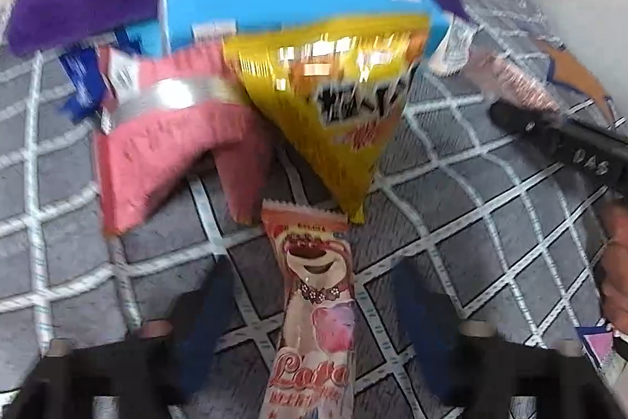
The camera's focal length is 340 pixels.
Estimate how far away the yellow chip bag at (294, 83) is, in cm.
12.1
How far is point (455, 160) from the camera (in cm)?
18.6
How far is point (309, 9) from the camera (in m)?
0.142
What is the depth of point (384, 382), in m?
0.115
